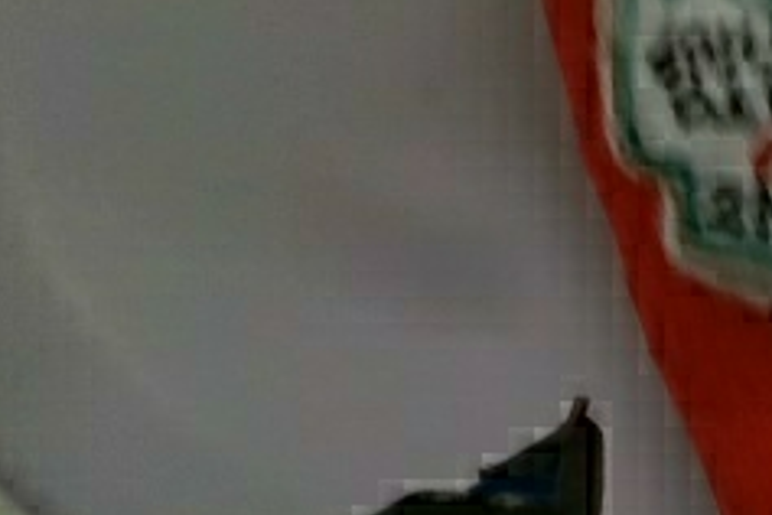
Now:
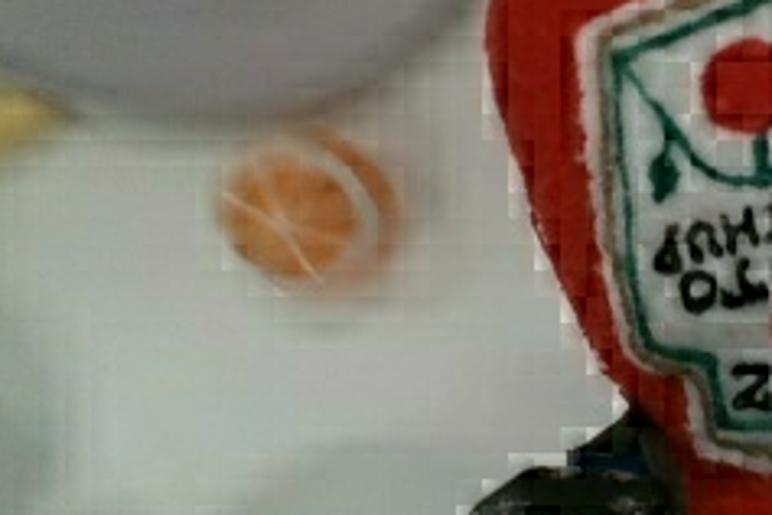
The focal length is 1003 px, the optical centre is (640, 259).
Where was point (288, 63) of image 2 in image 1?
out of view
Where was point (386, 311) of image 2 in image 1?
out of view
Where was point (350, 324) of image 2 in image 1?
out of view
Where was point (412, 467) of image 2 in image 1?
out of view
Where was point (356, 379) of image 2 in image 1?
out of view
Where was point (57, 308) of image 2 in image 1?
out of view
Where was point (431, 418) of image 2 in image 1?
out of view
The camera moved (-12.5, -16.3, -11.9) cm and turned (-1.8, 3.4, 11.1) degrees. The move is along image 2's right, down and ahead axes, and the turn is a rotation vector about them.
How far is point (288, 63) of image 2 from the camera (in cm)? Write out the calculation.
In image 1: out of view, so can't triangulate
Depth ≈ 32.3 cm
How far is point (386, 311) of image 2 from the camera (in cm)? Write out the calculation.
In image 1: out of view, so can't triangulate
Depth ≈ 32.3 cm
